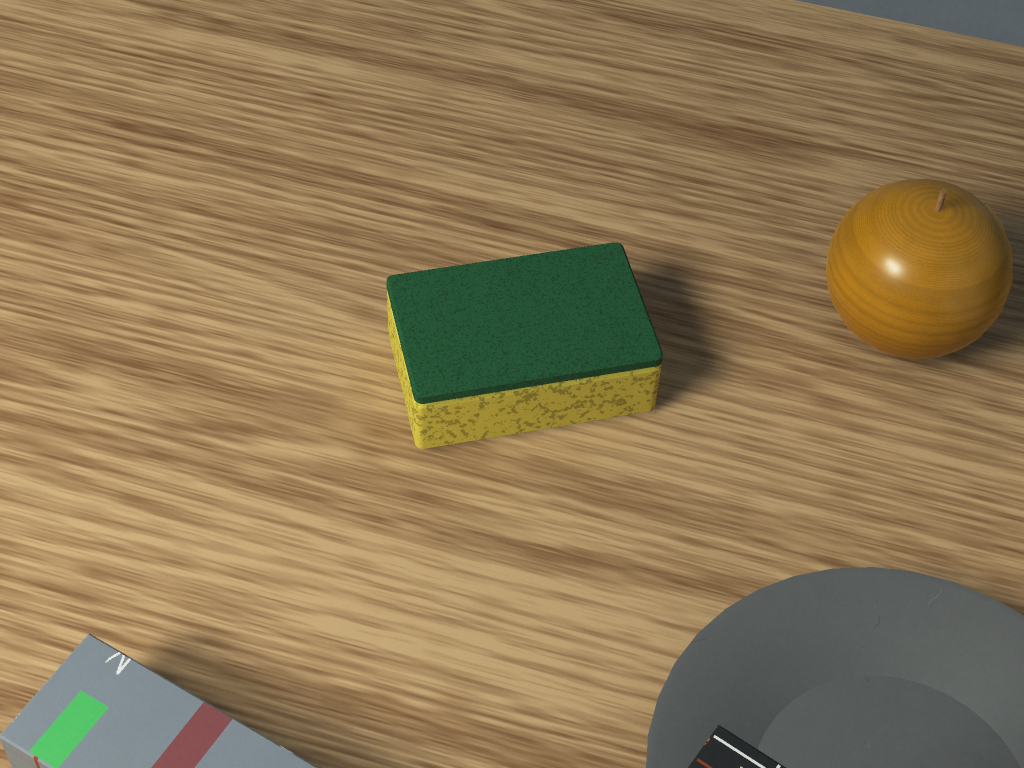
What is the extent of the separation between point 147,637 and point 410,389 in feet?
0.446

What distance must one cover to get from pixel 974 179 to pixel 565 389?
24.7cm

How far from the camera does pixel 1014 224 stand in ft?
2.476

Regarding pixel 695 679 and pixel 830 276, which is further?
pixel 830 276

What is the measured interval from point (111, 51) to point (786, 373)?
0.364 meters

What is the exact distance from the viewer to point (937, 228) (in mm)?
656

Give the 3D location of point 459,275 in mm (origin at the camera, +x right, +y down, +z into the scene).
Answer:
(-21, -44, 676)

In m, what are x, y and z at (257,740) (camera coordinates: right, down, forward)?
(-0.083, 0.116, 0.545)

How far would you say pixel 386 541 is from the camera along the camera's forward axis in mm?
637

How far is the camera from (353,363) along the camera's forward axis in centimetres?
69.1

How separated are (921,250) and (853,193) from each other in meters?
0.116

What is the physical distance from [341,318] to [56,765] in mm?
238

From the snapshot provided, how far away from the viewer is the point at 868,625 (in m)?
0.607

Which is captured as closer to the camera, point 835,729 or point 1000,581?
point 835,729

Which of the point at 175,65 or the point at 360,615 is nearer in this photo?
the point at 360,615

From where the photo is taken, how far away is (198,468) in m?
0.655

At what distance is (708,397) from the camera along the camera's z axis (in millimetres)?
686

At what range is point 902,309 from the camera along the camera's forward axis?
659 millimetres

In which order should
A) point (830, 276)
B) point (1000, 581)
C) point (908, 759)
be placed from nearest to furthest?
1. point (908, 759)
2. point (1000, 581)
3. point (830, 276)

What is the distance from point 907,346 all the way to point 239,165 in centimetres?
31.0

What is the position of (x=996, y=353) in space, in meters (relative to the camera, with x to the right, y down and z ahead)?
(0.205, -0.013, 0.706)

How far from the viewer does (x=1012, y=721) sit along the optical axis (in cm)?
59.0

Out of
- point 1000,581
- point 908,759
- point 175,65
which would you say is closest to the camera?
point 908,759
